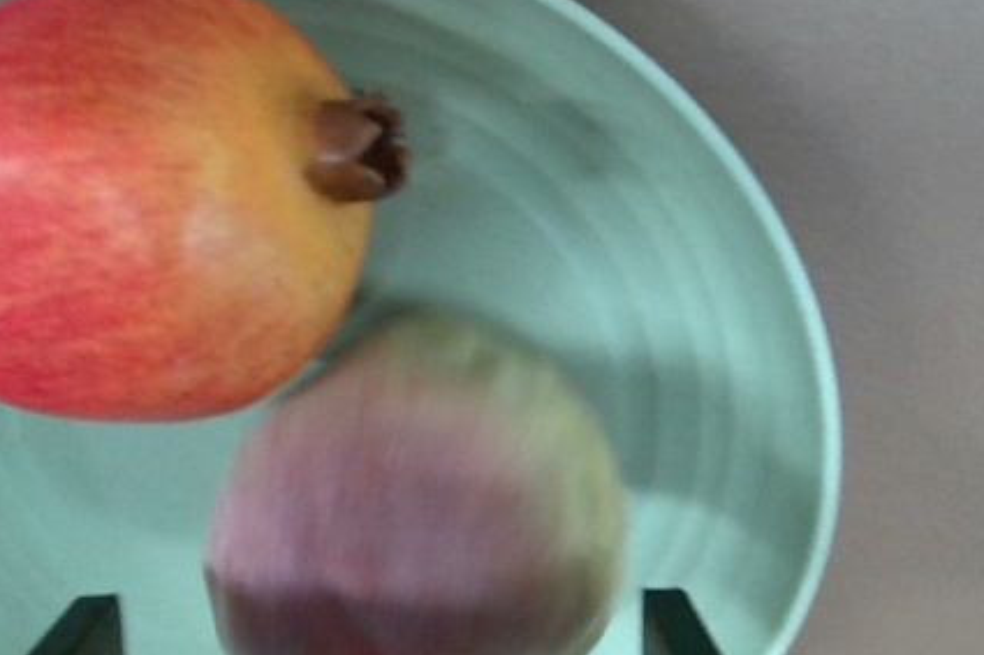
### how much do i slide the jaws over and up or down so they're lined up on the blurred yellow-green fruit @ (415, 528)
0.6 centimeters right; 2.4 centimeters up

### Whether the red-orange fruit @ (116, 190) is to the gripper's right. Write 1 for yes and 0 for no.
0

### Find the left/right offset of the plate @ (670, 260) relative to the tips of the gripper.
5.4 centimeters right

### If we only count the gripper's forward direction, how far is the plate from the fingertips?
1.5 centimeters

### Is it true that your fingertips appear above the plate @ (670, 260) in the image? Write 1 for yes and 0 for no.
0

